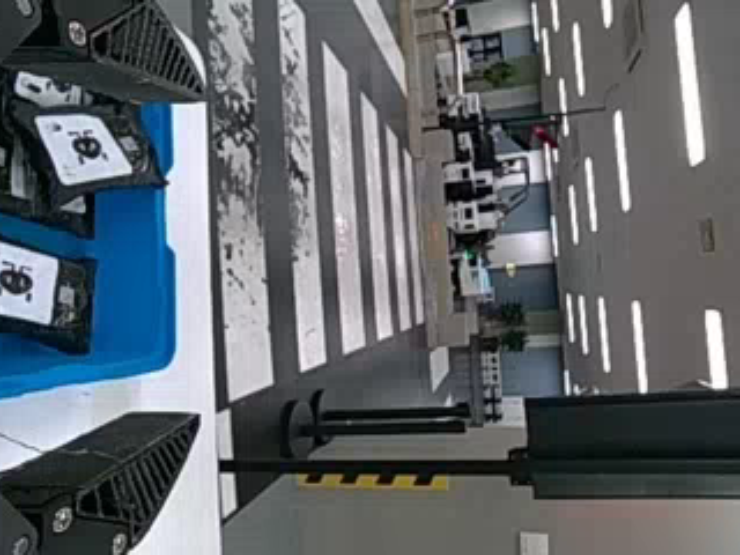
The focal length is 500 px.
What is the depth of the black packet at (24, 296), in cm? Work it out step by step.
Physical size ~ 6.5 cm
Edges: (17, 333), (34, 251)
Size in the image = sqrt((34 - 17)**2 + (333 - 251)**2) = 84 px
Distance = focal length * physical size / size in the image = 500 * 6.5 / 84 = 38.7 cm
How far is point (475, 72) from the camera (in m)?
9.84
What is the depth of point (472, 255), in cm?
959.9
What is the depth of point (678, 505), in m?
2.14
